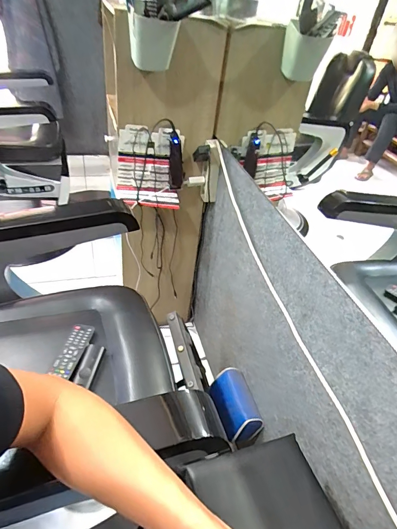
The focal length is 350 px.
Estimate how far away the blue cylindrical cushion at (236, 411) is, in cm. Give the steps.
Endpoints: (221, 371), (250, 441)
Physical span ~ 22.4 cm
Span in the image = sqrt((250 - 221)**2 + (441 - 371)**2) = 76 px
Distance from the camera = focal length * physical span / span in the image = 350 * 22.4 / 76 = 103.2 cm
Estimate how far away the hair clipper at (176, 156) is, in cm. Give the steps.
Endpoints: (174, 129), (174, 189)
Physical span ~ 18.6 cm
Span in the image = 189 - 129 = 60 px
Distance from the camera = focal length * physical span / span in the image = 350 * 18.6 / 60 = 108.5 cm
